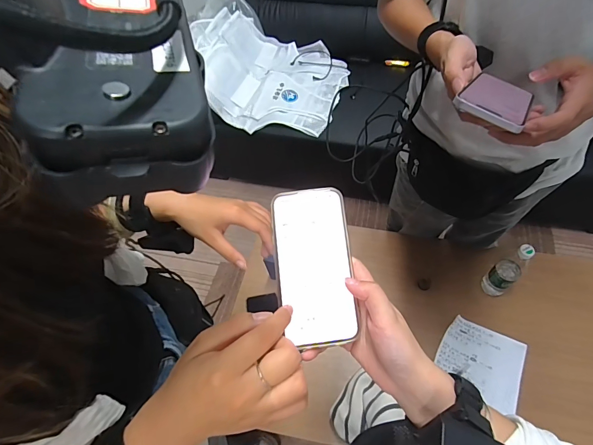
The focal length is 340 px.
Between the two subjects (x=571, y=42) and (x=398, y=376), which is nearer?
(x=398, y=376)

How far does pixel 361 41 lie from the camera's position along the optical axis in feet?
5.079

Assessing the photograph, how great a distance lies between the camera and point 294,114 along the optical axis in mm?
1405

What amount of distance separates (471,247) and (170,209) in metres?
0.860

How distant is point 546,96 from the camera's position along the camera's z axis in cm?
46.4

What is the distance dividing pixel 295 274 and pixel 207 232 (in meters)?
0.175

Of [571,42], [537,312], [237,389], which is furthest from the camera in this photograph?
[537,312]

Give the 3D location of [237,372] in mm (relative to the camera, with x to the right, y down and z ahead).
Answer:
(-41, 106, 248)

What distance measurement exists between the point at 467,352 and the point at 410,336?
70.2 cm

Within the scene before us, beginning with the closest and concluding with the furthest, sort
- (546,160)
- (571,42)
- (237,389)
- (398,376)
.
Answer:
(237,389) < (398,376) < (571,42) < (546,160)

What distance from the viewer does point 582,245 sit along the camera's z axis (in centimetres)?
133.1

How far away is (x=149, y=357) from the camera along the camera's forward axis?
44.6cm

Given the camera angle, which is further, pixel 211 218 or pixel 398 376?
pixel 211 218

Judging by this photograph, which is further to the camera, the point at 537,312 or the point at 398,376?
the point at 537,312

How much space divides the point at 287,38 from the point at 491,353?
5.116ft

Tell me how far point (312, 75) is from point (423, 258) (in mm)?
975

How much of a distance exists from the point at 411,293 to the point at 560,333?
386 millimetres

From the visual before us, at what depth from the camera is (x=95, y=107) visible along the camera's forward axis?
0.099 meters

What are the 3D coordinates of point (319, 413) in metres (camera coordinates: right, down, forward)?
(0.059, 0.449, 0.805)

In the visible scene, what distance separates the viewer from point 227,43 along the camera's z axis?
1484mm

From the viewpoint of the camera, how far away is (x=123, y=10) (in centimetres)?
13.1

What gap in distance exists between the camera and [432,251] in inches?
39.13

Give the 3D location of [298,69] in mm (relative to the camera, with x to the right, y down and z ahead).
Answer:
(17, -690, 1551)
